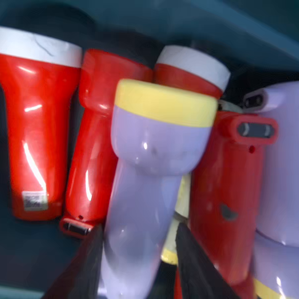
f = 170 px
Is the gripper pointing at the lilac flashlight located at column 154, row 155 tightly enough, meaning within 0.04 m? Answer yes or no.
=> no
